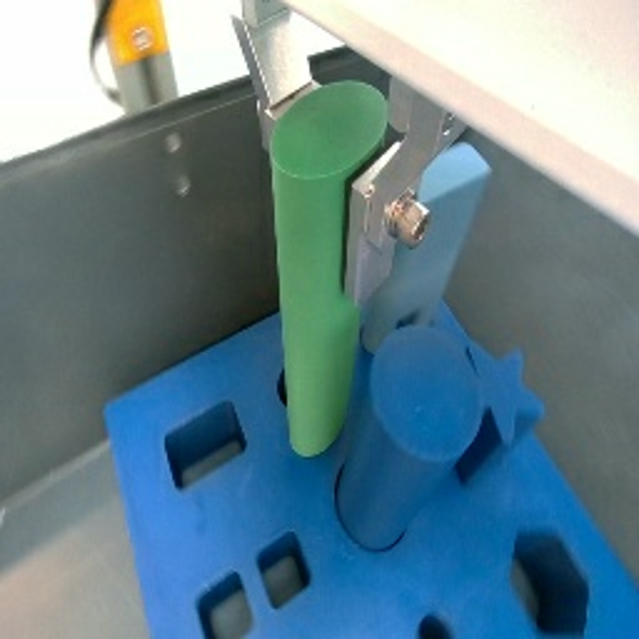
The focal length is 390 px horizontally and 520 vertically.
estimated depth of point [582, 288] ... 27.6 centimetres.
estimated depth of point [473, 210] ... 20.8 centimetres.
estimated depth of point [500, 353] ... 30.6 centimetres.
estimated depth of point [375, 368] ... 14.0 centimetres.
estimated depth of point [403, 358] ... 14.3 centimetres.
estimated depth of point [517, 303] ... 30.1 centimetres.
